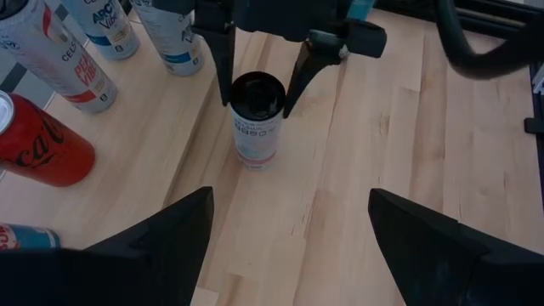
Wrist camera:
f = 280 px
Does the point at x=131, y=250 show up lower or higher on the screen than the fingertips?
In the image, the point at x=131, y=250 appears lower than the fingertips.

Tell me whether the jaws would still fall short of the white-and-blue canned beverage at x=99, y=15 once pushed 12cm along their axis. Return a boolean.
true

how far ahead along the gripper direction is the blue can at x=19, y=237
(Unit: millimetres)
It's 118mm.

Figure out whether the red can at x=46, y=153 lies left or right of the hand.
Should be left.

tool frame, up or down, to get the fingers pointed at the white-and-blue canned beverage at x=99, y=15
Go up.

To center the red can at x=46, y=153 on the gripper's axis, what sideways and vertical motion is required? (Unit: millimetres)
Go 231mm to the left and 32mm down.

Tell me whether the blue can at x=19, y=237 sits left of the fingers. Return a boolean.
true

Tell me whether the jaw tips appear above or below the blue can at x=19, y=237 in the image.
The jaw tips appear above the blue can at x=19, y=237 in the image.

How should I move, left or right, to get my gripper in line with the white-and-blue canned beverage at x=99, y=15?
It's left for the white-and-blue canned beverage at x=99, y=15.

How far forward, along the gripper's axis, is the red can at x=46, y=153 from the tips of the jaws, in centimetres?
Still 15.1cm.

